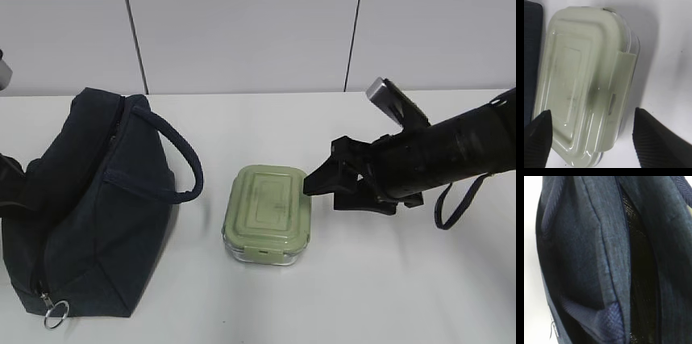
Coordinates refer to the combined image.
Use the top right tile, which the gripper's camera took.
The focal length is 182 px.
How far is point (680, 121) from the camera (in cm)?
16.4
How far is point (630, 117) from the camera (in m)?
0.201
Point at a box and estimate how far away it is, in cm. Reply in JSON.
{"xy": [582, 82], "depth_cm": 16.4}
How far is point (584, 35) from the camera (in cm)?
16.2
